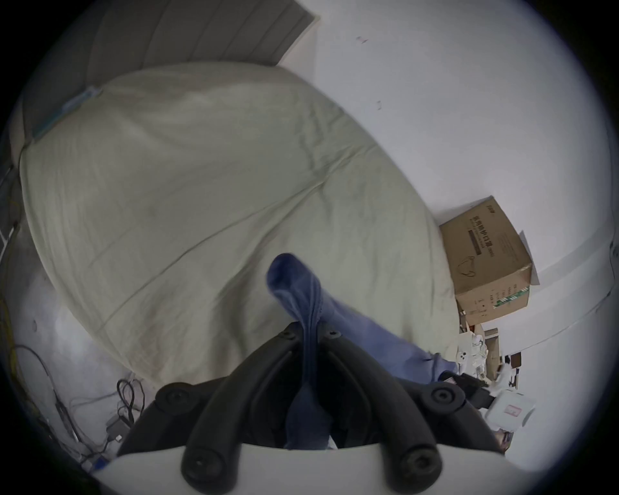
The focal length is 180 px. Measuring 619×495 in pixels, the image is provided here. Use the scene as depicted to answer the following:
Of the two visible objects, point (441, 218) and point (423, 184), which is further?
point (441, 218)

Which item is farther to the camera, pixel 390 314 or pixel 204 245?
pixel 390 314

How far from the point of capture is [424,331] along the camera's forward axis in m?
0.379

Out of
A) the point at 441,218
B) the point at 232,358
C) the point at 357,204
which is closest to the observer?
the point at 232,358

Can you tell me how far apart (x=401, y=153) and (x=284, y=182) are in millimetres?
972

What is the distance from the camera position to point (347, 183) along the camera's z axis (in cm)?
39.8

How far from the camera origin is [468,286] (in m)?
0.724

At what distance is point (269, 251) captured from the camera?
20.9 centimetres

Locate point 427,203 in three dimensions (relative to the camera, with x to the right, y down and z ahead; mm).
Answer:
(800, -308, 1065)

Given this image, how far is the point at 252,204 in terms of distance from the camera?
219 mm

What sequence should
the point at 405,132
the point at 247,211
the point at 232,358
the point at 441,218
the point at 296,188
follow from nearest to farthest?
the point at 232,358, the point at 247,211, the point at 296,188, the point at 405,132, the point at 441,218

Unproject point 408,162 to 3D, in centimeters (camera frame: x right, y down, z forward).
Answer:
(59.4, -51.6, 92.3)

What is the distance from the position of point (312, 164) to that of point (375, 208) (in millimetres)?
199

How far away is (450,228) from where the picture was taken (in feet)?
3.450

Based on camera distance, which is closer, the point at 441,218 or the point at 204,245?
the point at 204,245

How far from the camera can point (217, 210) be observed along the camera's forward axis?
18.6cm

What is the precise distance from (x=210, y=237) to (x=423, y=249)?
673 mm

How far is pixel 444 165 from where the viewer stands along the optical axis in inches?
33.16

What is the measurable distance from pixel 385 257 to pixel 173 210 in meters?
0.384

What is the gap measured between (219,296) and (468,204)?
1468 millimetres

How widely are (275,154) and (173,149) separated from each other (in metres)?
0.167

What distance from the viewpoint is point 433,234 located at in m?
0.849

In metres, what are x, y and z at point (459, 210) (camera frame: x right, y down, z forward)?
(1.066, -0.266, 1.000)
